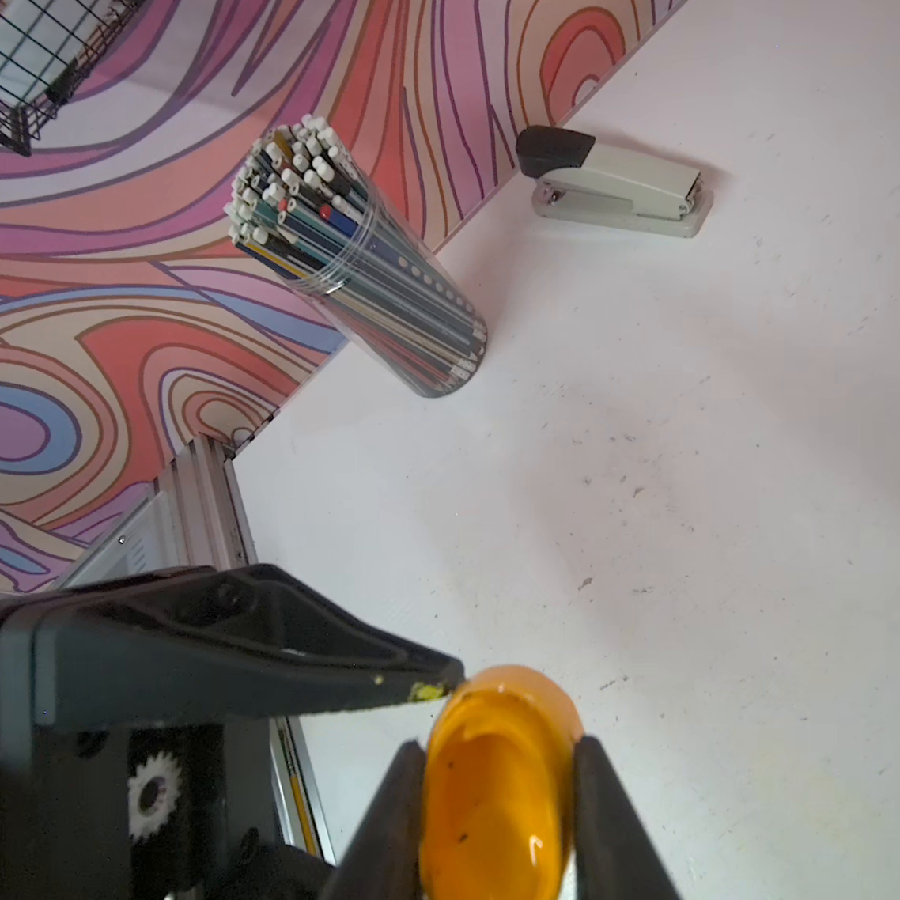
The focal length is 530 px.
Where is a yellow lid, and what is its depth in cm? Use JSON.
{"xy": [496, 827], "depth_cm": 9.1}
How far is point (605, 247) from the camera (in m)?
0.417
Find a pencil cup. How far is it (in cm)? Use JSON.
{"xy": [385, 293], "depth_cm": 35.4}
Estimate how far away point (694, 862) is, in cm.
26.1
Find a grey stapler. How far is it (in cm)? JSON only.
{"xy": [602, 184], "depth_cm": 39.4}
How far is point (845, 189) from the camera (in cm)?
34.3
